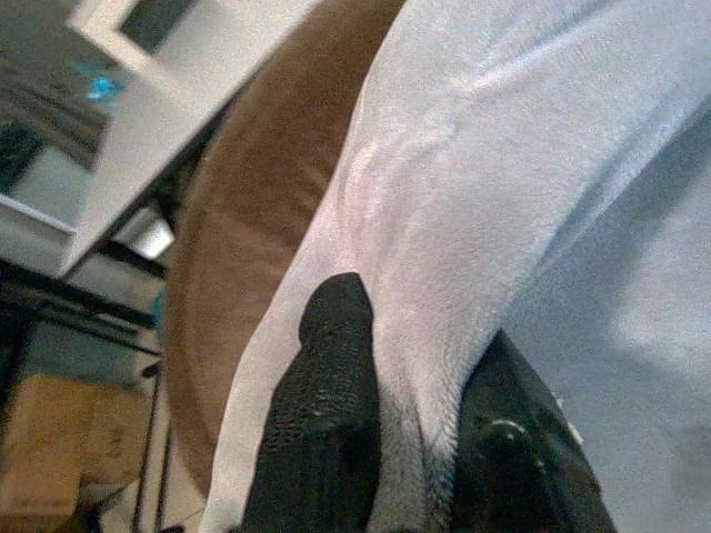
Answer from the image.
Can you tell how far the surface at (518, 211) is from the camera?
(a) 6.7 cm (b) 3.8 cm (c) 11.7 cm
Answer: a
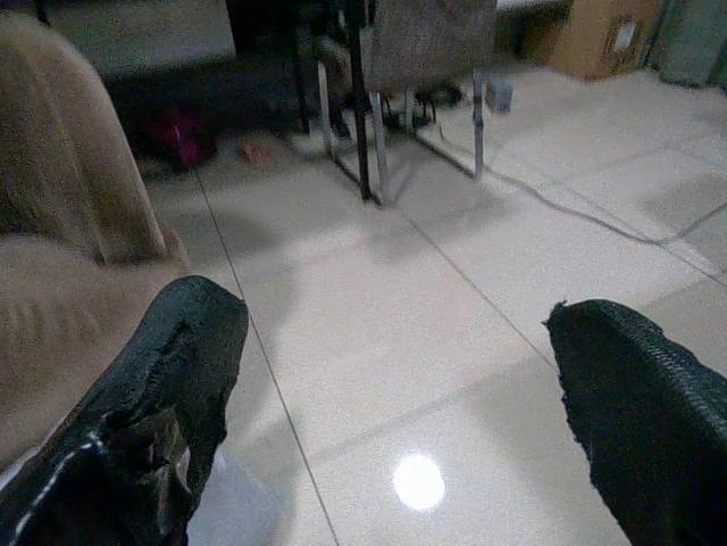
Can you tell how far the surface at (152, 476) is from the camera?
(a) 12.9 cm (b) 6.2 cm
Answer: b
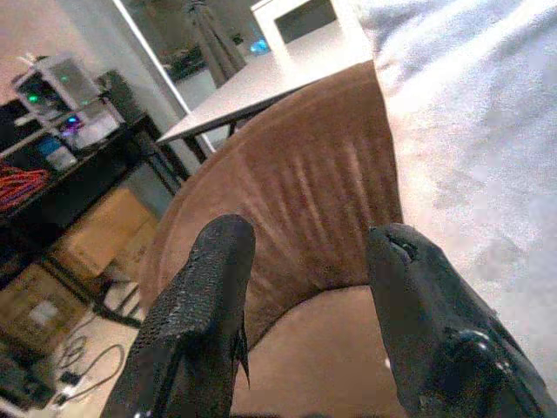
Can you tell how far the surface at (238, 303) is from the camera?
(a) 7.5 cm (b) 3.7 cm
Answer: a
